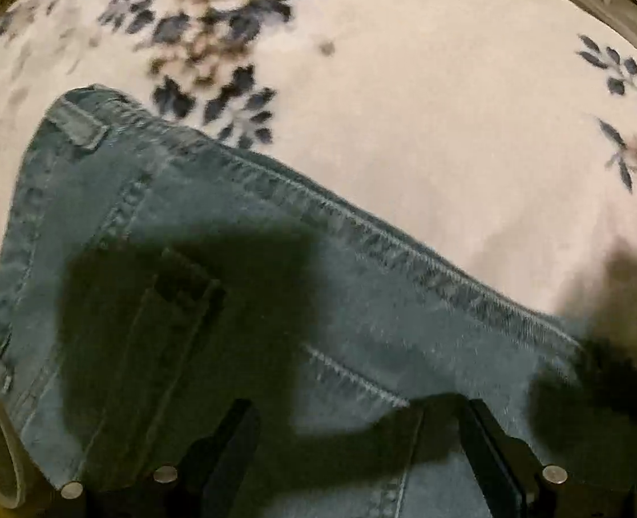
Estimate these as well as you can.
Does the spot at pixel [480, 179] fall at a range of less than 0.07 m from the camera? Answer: no
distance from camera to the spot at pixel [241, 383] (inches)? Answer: approx. 5.5 in
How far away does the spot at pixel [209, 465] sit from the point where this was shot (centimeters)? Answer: approx. 7.5 cm
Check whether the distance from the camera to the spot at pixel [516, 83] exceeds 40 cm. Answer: no
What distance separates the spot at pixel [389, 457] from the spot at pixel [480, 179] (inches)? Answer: approx. 5.5 in
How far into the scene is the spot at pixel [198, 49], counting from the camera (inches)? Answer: approx. 7.1 in
